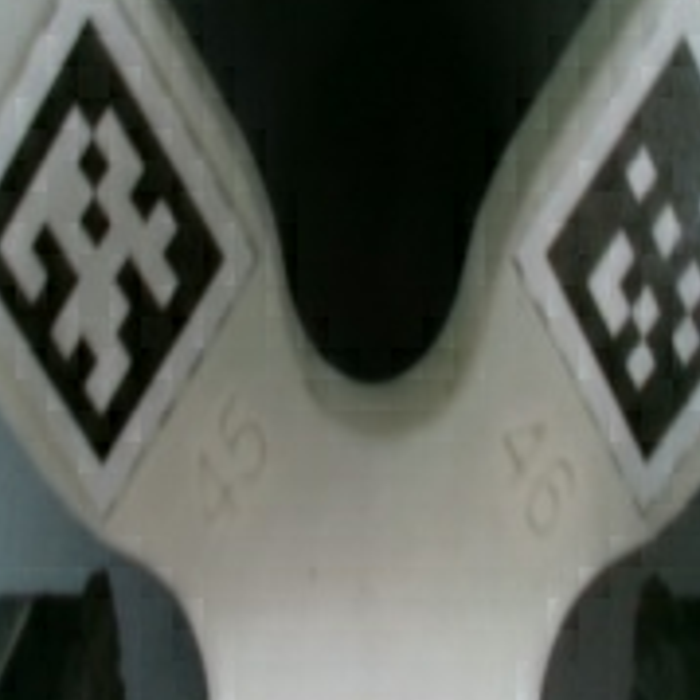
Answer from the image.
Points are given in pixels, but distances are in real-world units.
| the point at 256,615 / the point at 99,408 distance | 2 cm |
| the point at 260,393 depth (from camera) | 7 cm |
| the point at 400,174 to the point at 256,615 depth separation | 3 cm |
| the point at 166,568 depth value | 7 cm |
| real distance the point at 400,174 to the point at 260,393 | 5 cm |
